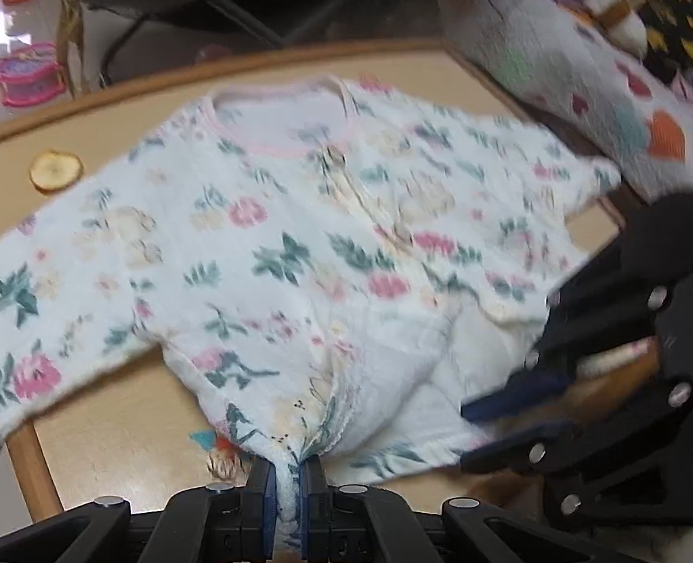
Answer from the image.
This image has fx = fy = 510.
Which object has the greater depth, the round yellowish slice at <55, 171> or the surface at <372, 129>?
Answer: The surface at <372, 129> is the farther one.
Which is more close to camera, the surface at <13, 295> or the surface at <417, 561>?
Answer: The surface at <417, 561>, it seems.
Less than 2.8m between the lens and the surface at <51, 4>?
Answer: yep
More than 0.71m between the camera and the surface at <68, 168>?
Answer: nope
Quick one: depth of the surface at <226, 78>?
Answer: It's 0.402m away.
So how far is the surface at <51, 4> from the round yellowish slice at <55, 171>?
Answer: Around 1.520m.
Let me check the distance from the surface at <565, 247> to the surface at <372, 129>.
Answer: They're about 0.170m apart.
